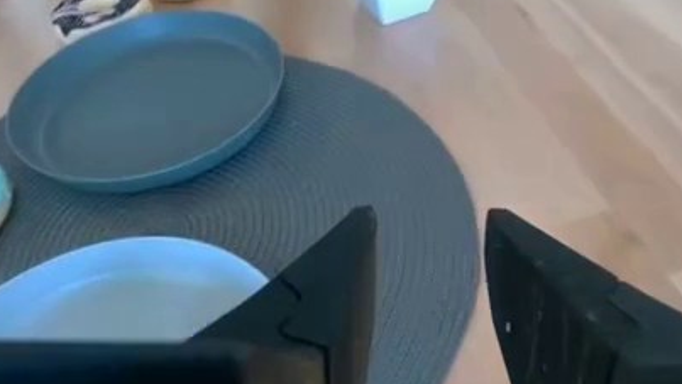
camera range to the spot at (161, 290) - 30.8 centimetres.
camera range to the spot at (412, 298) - 29.4 centimetres.
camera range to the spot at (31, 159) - 38.1 centimetres.
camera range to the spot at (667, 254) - 29.7 centimetres.
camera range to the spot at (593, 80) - 40.4 centimetres.
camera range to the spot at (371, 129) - 38.5 centimetres.
